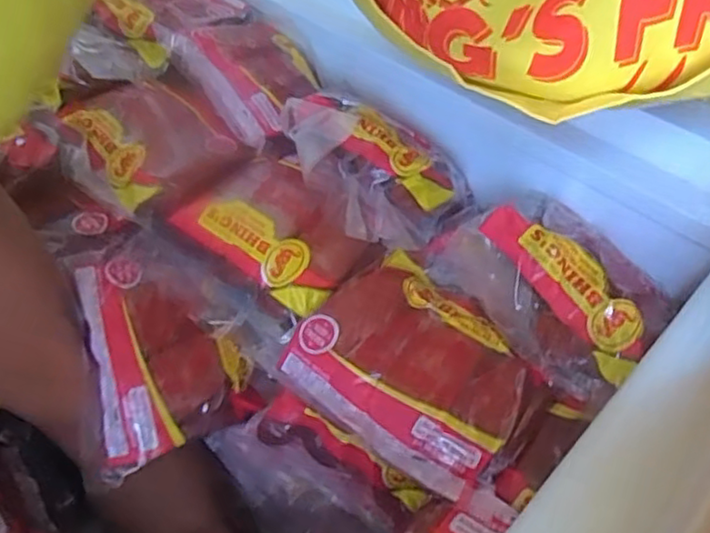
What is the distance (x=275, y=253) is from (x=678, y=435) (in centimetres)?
22.9

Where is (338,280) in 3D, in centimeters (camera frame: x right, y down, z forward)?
(-0.9, 0.8, 37.7)

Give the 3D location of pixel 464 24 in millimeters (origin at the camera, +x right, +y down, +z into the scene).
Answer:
(36, -80, 212)

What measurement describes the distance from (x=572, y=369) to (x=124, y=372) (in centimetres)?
24.0

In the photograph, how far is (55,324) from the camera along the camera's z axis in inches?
14.16

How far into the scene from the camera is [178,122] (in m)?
0.445

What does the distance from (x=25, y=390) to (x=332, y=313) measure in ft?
0.584

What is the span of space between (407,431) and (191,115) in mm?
269

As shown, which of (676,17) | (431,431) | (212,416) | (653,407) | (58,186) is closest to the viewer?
(676,17)

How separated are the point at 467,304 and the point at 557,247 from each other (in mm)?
60

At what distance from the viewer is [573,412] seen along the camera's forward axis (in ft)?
1.065

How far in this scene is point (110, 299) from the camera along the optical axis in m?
0.380

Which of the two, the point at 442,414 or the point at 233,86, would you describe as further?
the point at 233,86

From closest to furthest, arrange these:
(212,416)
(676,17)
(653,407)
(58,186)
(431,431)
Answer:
(676,17) < (653,407) < (431,431) < (212,416) < (58,186)

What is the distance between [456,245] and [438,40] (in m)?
0.171

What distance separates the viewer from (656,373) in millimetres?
261

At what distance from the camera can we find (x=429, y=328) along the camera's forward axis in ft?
1.100

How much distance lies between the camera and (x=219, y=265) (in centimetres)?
40.2

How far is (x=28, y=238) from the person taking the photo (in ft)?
1.107

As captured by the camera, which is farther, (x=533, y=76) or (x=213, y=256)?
(x=213, y=256)

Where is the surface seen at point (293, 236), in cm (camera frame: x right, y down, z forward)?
(-3.7, -1.7, 38.5)

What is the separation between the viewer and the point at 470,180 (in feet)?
1.487
